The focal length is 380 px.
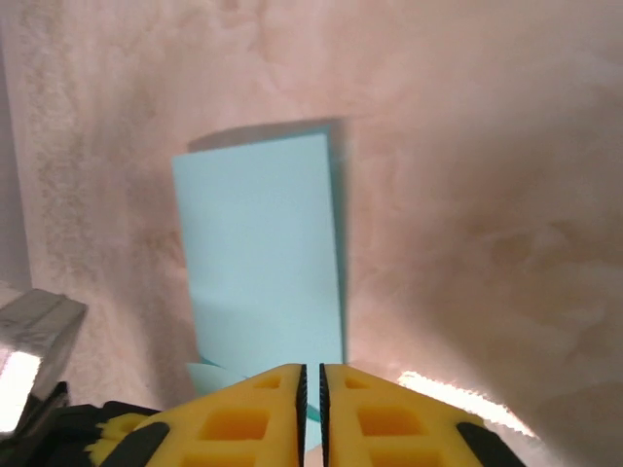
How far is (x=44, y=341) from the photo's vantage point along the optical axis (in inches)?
5.51

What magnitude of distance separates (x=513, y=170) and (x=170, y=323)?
19.8 centimetres

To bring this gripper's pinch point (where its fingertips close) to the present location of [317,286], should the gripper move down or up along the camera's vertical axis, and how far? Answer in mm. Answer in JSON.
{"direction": "up", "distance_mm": 19}

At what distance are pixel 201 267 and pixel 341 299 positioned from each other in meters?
0.090

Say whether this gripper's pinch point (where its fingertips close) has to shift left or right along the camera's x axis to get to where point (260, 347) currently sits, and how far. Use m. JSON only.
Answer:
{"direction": "left", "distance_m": 0.022}

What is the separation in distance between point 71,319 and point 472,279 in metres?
0.155

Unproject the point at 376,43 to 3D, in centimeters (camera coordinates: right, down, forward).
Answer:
(1.8, -5.3, 10.5)

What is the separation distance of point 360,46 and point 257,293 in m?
0.097

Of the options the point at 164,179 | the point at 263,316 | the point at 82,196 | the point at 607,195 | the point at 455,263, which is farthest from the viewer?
the point at 82,196

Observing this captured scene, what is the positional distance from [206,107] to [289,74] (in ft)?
0.181

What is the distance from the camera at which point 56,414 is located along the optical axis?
0.585 feet

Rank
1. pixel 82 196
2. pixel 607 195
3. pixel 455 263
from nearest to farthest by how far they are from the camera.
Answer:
pixel 607 195 < pixel 455 263 < pixel 82 196

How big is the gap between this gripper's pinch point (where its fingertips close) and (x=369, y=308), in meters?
0.032

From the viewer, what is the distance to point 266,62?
0.138 m

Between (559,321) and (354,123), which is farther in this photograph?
(354,123)

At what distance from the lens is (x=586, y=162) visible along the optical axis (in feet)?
0.242

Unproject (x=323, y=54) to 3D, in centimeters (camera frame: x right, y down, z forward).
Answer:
(0.4, -5.7, 11.8)

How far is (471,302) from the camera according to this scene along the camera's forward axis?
0.093 m

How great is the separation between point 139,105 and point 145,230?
0.073 m

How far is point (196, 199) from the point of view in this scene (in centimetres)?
18.4

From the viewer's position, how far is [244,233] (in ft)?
0.516

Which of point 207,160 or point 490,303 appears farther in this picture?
point 207,160

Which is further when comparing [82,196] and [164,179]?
[82,196]

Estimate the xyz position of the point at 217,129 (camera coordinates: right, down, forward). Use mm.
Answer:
(-41, -46, 165)

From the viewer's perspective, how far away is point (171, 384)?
23.1 centimetres

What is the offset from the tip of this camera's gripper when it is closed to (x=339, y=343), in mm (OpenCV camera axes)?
(8, 0, 33)

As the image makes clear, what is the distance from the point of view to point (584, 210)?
0.075 metres
